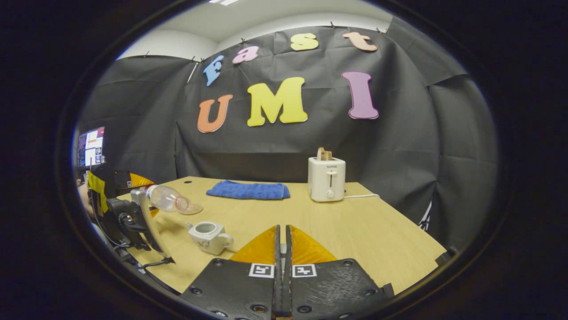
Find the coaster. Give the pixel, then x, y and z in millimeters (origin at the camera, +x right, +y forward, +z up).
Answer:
(193, 208), at (-313, 384, -174)

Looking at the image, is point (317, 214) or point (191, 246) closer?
point (191, 246)

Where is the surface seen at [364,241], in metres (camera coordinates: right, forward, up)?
(0.174, 0.228, -0.191)

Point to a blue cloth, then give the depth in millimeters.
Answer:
(249,190), 590 millimeters

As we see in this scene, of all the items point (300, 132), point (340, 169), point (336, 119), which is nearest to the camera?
point (340, 169)

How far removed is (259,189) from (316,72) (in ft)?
2.553

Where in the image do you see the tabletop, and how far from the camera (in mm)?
(355, 226), 296 mm

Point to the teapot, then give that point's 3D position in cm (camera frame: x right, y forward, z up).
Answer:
(208, 236), at (-13.0, 18.4, -13.9)

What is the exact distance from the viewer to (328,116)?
63.9 cm

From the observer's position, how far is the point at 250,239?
26.5 cm

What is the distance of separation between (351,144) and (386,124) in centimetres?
22.9

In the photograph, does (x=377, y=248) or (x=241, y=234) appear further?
(x=241, y=234)

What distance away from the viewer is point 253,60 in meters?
0.768

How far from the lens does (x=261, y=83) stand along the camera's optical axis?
75.8cm

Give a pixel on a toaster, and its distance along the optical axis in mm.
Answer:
(326, 178), 470 mm

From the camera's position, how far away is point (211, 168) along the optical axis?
34.97 inches

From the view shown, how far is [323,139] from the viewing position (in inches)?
26.37

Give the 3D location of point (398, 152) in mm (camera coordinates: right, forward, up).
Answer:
(562, 537, 64)

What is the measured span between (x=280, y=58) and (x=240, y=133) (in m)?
0.662

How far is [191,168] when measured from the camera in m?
0.952

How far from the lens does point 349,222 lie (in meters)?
0.326

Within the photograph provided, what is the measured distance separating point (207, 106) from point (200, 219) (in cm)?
95.7
